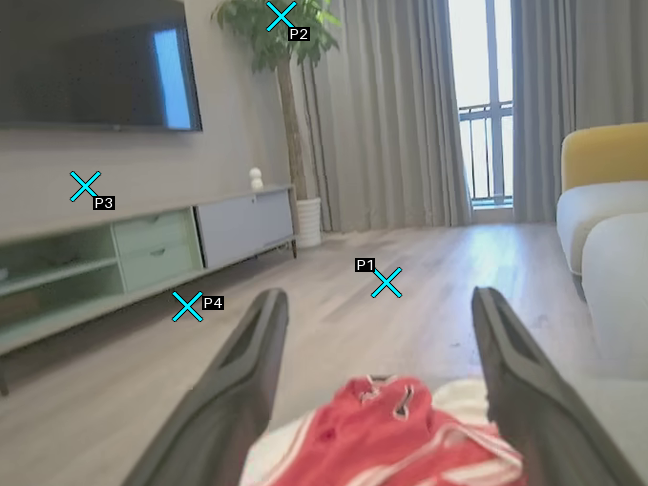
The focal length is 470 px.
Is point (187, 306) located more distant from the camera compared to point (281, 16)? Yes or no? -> no
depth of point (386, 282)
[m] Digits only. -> 2.39
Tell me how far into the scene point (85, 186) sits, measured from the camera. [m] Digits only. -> 2.29
